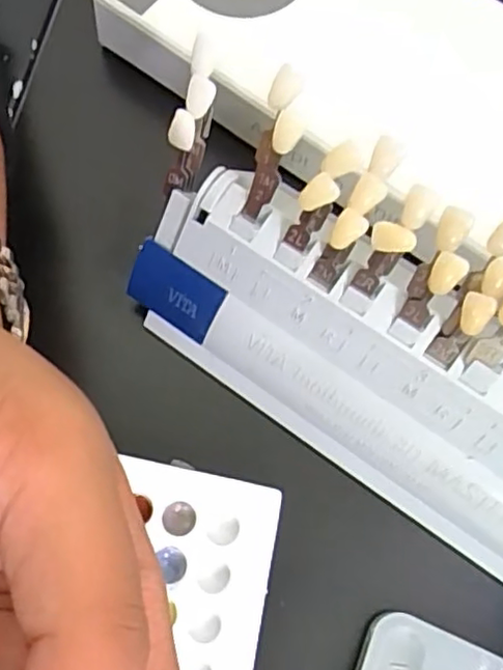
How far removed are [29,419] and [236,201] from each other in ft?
0.37

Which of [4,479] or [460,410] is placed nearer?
[4,479]

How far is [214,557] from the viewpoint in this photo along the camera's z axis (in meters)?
0.19

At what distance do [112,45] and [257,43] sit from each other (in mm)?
58

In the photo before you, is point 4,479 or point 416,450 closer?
point 4,479

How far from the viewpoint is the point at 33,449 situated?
93 mm

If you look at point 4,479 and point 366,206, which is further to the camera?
point 366,206

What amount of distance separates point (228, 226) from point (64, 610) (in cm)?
13.0

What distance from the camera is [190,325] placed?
0.697ft

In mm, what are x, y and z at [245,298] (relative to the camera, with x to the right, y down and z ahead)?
(-3, -11, 199)

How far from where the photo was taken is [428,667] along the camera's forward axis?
19.1 centimetres

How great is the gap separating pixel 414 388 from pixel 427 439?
0.054ft

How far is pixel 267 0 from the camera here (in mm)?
237

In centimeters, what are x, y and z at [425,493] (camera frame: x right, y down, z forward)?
(5.2, 4.8, 20.1)

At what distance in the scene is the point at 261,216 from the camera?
0.19 m

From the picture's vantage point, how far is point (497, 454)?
18.7 centimetres

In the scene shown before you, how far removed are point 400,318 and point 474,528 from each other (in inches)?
2.68

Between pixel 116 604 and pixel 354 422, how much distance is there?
0.412ft

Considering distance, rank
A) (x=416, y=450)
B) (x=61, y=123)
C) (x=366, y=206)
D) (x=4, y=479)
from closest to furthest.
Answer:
(x=4, y=479)
(x=366, y=206)
(x=416, y=450)
(x=61, y=123)

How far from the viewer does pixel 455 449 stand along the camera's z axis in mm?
191

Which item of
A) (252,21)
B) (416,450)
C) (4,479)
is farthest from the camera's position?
(252,21)

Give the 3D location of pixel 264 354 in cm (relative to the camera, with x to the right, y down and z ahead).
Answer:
(0.4, 0.6, 20.3)

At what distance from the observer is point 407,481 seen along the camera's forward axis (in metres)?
0.20
